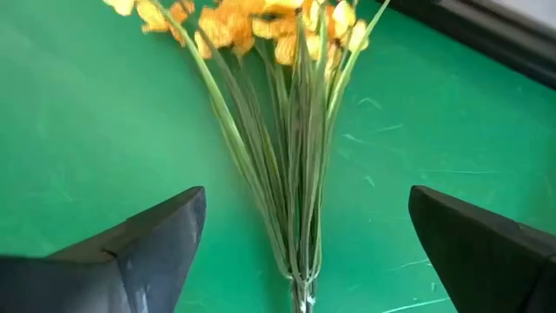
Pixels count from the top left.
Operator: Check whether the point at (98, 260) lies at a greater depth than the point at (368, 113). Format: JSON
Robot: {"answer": false}
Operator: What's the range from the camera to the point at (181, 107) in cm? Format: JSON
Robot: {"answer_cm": 16.5}
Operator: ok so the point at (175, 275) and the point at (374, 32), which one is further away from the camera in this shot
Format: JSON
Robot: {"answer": "point at (374, 32)"}
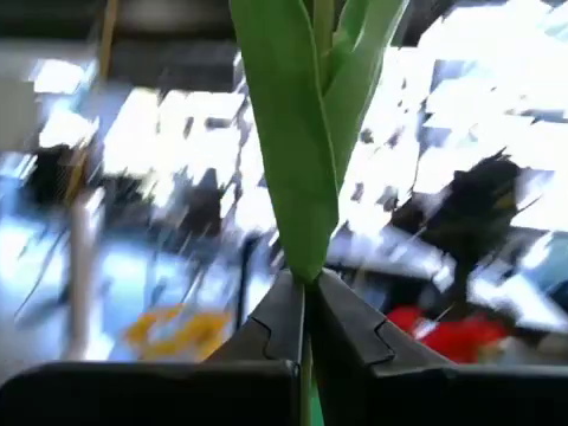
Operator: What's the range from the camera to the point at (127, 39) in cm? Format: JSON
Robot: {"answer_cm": 340.6}
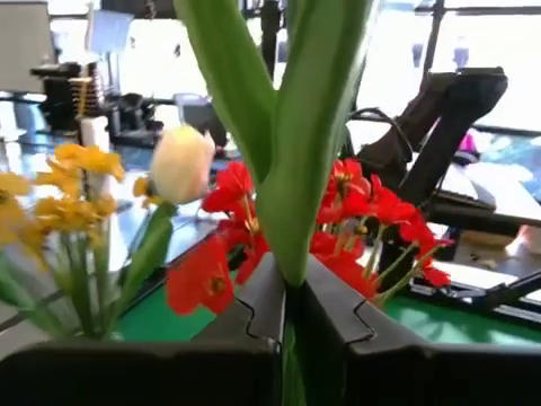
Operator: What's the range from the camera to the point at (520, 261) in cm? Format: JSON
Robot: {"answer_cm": 260.4}
